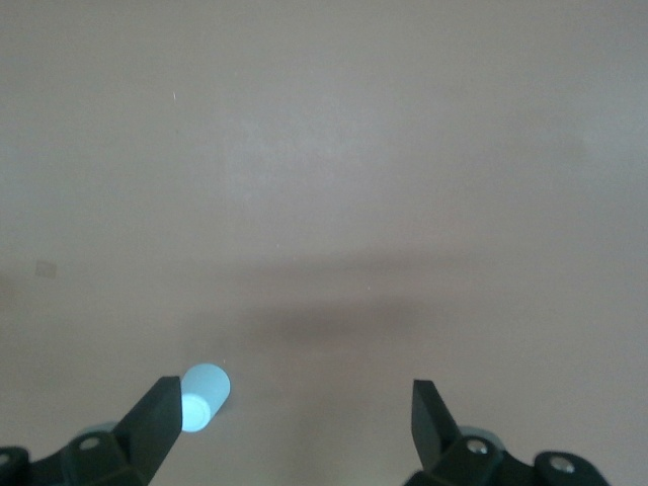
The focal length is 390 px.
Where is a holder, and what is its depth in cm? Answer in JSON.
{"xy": [204, 397], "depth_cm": 53.8}
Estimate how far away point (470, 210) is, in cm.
59.7
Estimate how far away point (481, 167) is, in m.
0.589
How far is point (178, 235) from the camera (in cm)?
59.0
